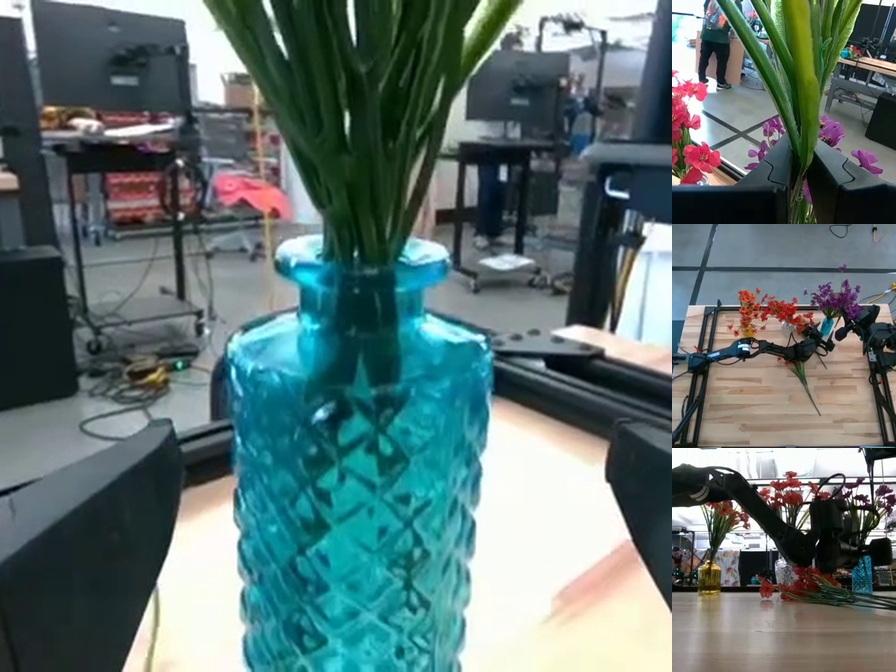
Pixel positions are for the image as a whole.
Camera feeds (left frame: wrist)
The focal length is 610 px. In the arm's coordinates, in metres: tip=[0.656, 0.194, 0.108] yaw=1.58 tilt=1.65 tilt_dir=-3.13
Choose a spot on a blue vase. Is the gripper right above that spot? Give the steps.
Blue vase: pixel (361, 488)
Going straight down, the gripper lands at: (402, 447)
Error right in the picture ≈ -0.007 m
Error up in the picture ≈ 0.003 m
Picture right, in the arm's axes = (cos(yaw), sin(yaw)) = (cos(1.58), sin(1.58)) = (-0.009, 1.000)
Picture up, in the arm's axes = (-sin(yaw), cos(yaw)) = (-1.000, -0.009)
Move = error right · picture right + error up · picture up = -0.007 · (-0.009, 1.000) + 0.003 · (-1.000, -0.009) = (-0.003, -0.007) m
New position = tip + move = (0.656, 0.194) + (-0.003, -0.007) = (0.653, 0.187) m
Length of the move = √((-0.003)² + (-0.007)²) = 0.008 m
Lined up (within 0.02 m)? 0.008 < 0.02, so yes
